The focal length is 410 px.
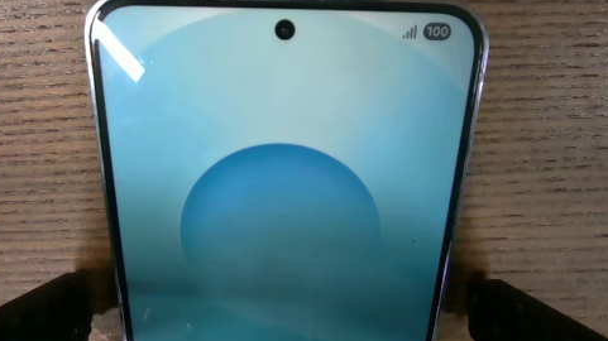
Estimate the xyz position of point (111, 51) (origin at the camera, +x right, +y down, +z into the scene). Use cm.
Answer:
(-3.5, -2.2, 7.3)

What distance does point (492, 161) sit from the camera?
9.1 centimetres

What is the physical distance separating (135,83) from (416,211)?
0.061 metres

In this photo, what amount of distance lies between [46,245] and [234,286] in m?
0.045

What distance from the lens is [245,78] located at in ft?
0.246

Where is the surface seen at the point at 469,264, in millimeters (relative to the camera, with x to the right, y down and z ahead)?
(39, 22, 100)

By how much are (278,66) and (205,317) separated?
0.194 ft

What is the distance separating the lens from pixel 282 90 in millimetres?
76

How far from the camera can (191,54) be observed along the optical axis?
73 millimetres

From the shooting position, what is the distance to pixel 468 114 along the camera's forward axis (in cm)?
8.0

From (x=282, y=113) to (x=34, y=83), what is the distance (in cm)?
5.2

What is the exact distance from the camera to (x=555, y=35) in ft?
0.270

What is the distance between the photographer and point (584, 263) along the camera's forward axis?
10.1 centimetres

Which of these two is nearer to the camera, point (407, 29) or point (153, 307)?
point (407, 29)

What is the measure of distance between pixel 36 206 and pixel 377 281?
7.8 cm

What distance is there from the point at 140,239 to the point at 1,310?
27 mm

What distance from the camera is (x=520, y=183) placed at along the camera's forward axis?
0.093m

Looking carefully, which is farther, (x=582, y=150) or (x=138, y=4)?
(x=582, y=150)

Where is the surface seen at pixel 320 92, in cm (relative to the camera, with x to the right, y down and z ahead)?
(0.3, -1.5, 7.6)

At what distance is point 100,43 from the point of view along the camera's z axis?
72 millimetres
